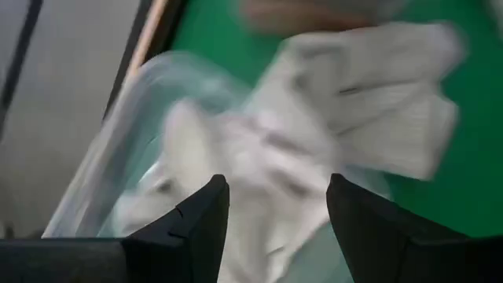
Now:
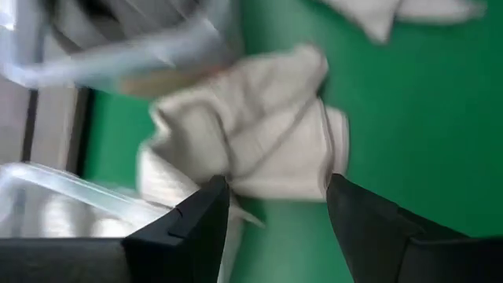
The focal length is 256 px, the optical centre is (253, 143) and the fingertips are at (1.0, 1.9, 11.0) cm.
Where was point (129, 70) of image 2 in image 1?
out of view
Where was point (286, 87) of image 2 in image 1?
[413, 63]
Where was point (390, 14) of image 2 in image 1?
out of view
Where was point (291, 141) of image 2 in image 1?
[394, 118]
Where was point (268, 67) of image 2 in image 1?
[407, 36]
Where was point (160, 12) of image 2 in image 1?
out of view
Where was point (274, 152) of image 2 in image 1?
[372, 122]
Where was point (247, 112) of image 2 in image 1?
[369, 76]
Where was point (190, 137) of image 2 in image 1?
[311, 80]
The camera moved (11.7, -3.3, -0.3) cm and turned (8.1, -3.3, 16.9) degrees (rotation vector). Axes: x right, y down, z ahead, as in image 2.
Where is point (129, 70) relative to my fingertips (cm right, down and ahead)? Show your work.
Match in image 1: out of view, so can't triangulate
Depth by eye ≈ 18.2 cm
Right of the camera ≈ -9.0 cm
Down from the camera ≈ -5.3 cm
Offset = (right, down, depth) − fingertips = (-9.0, -5.3, 18.2) − (1.0, 1.9, 11.0) = (-10.0, -7.2, 7.2) cm
Between the fingers? no
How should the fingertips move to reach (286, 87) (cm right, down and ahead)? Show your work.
Match in image 1: (413, 63)
Lens distortion: small
Corrected for the turn = (413, 63) rotated by (-8.1, 3.3, -16.9) degrees = (401, 55)
Disparity in x = 401 − 286 = 115 px
Pixels from centre = 401 − 253 = 148 px
Depth = (focal length × move right − pixels from centre × move ahead) / disparity = (256 × 11.7 − 148 × (-0.3)) / 115 = (2995.2 − (-44.4)) / 115 = 3039.6 / 115 = 26.4 cm
Right of the camera = (x − centre x) × depth / focal length = (286 − 253) × 26.4 / 256 = 3.4 cm
Down from the camera = (y − centre y) × depth / focal length = (87 − 143) × 26.4 / 256 = -5.8 cm
Offset = (right, down, depth) − fingertips = (3.4, -5.8, 26.4) − (1.0, 1.9, 11.0) = (2.4, -7.7, 15.4) cm
Between the fingers? no
